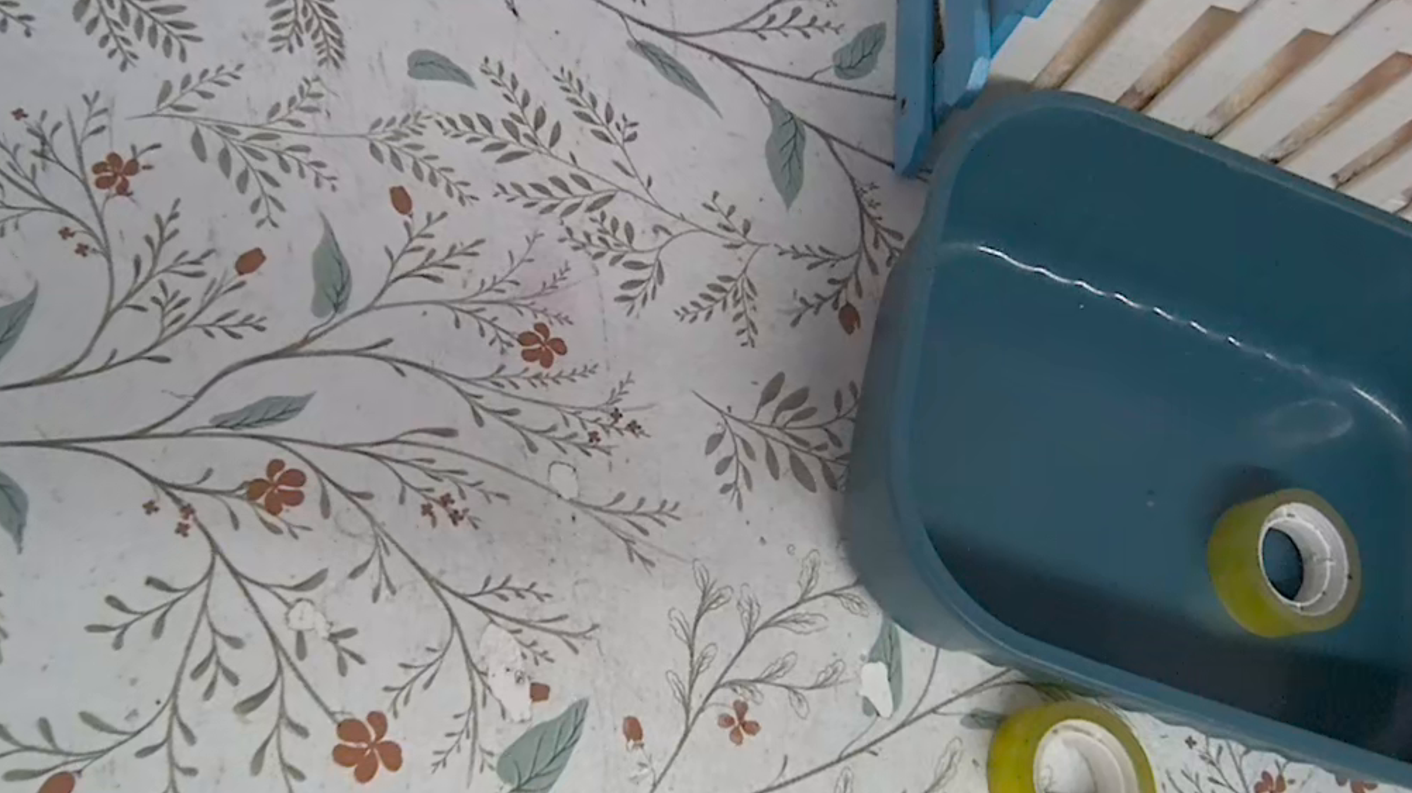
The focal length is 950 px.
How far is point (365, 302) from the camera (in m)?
0.296
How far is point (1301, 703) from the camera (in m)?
0.330
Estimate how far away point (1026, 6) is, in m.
0.275
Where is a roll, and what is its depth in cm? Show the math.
Pixel: (1064, 769)
Edges: (988, 784), (1156, 784)
Size in pixels = 1156 - 988 = 168 px
Real size ≈ 5.4 cm
Distance from the camera = focal length · real size / size in pixels = 950 · 5.4 / 168 = 30.5 cm
